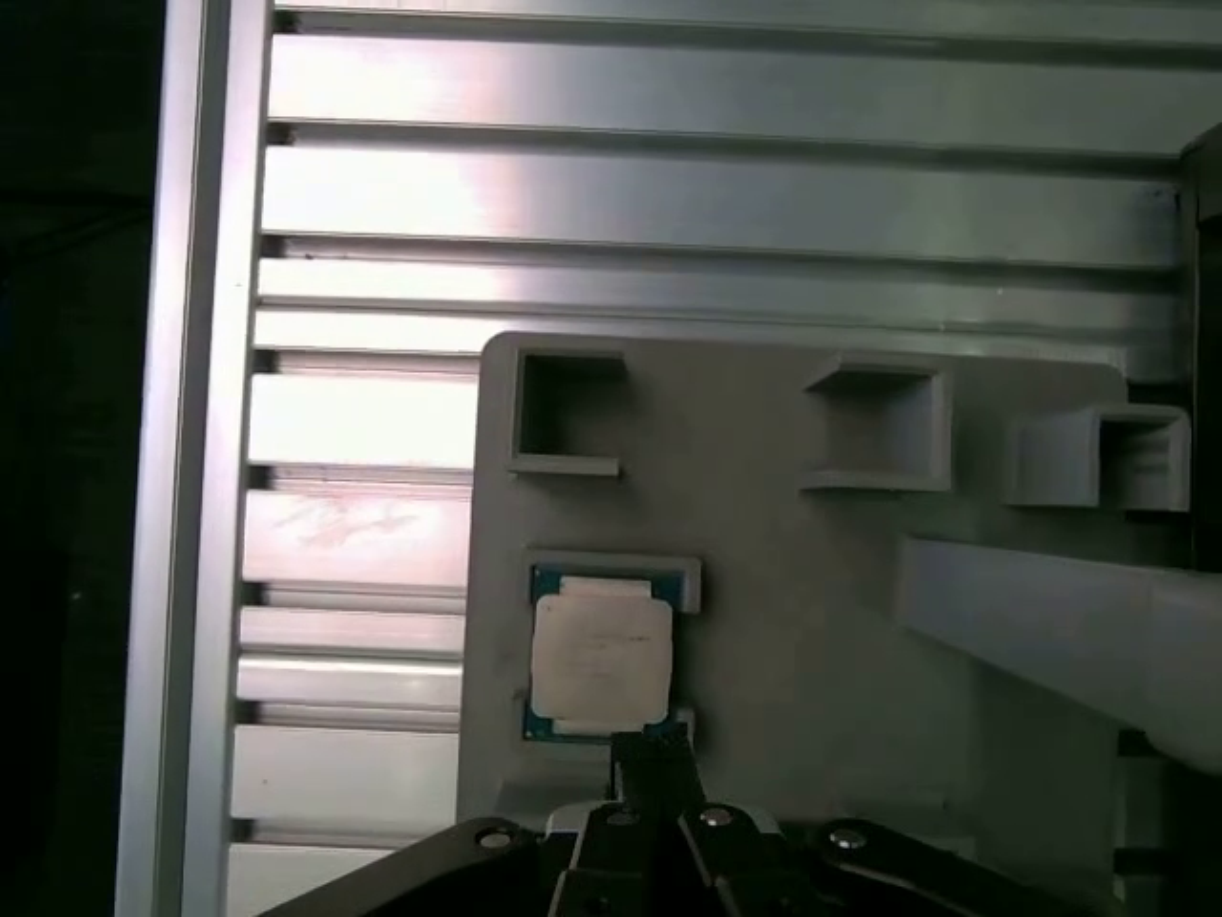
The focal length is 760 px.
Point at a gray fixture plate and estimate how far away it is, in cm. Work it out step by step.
Position in the image: (833, 711)
Opposite edges: (793, 819), (821, 350)
Size in pixels = sqrt((821 - 793)**2 + (819 - 350)**2) = 470 px
True size ~ 15.5 cm
Depth = focal length * true size / size in pixels = 760 * 15.5 / 470 = 25.1 cm
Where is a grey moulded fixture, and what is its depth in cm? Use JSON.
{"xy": [884, 405], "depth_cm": 24.9}
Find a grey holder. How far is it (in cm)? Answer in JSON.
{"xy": [1117, 457], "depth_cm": 23.3}
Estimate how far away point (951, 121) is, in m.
0.263
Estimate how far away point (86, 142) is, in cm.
109.7
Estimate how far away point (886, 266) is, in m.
0.262
